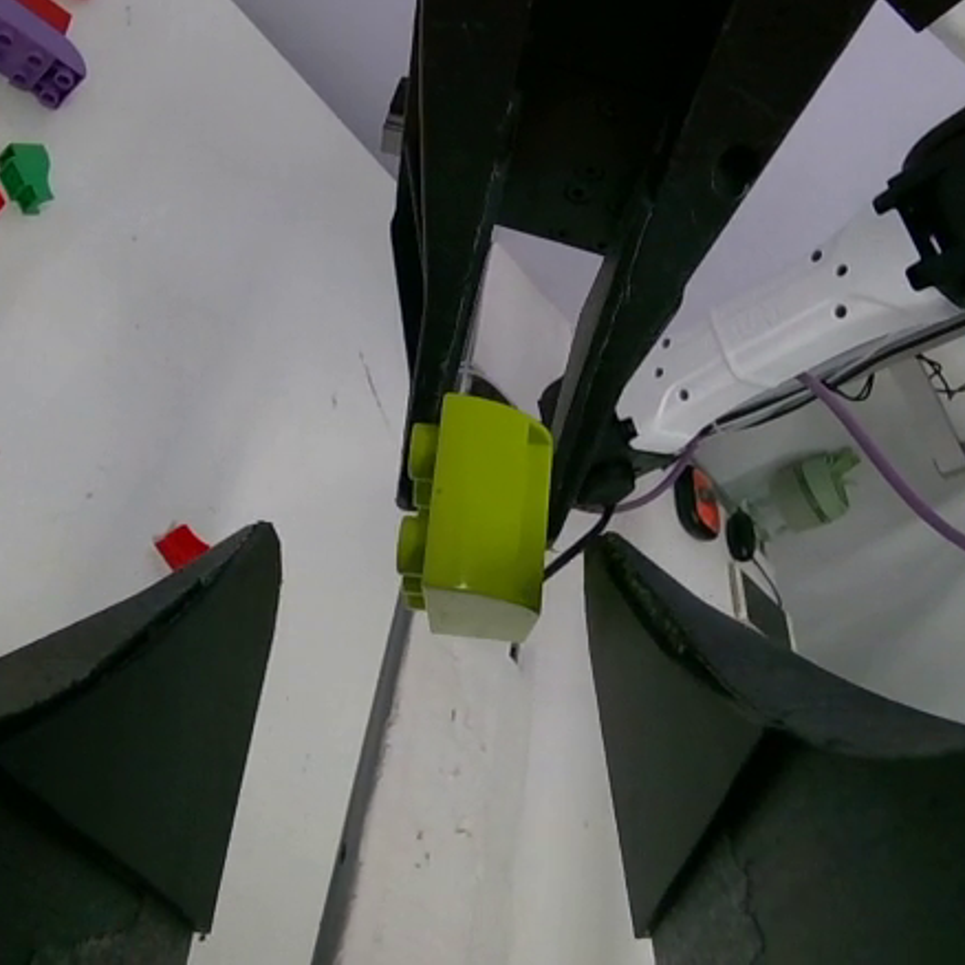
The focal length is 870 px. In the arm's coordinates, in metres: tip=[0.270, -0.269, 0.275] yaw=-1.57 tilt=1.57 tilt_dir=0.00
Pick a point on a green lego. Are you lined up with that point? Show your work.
Green lego: pixel (472, 547)
Going straight down, the gripper lands at: (427, 543)
Offset right in the image ≈ -0.008 m (as if seen from straight overhead; perspective puts the point's pixel right of the landing spot)
Offset up in the image ≈ -0.012 m
Image right, in the arm's axes = (cos(yaw), sin(yaw)) = (cos(-1.57), sin(-1.57)) = (0.001, -1.000)
Image up, in the arm's axes = (-sin(yaw), cos(yaw)) = (1.000, 0.001)
Move = offset right × image right + offset up × image up = -0.008 × (0.001, -1.000) + (-0.012) × (1.000, 0.001) = (-0.012, 0.008) m
Goal = tip + move = (0.270, -0.269) + (-0.012, 0.008) = (0.258, -0.261) m
Distance to move = √((-0.012)² + 0.008²) = 0.014 m
Lined up (within 0.02 m)? 0.014 < 0.02, so yes
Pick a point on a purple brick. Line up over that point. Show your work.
Purple brick: pixel (16, 45)
Going straight down, the gripper lands at: (427, 543)
Offset right in the image ≈ -0.094 m
Offset up in the image ≈ 0.354 m
Image right, in the arm's axes = (cos(yaw), sin(yaw)) = (cos(-1.57), sin(-1.57)) = (0.001, -1.000)
Image up, in the arm's axes = (-sin(yaw), cos(yaw)) = (1.000, 0.001)
Move = offset right × image right + offset up × image up = -0.094 × (0.001, -1.000) + 0.354 × (1.000, 0.001) = (0.354, 0.094) m
Goal = tip + move = (0.270, -0.269) + (0.354, 0.094) = (0.624, -0.175) m
Distance to move = √(0.354² + 0.094²) = 0.366 m
Already lined up (within 0.02 m)? 0.366 ≥ 0.02, so no
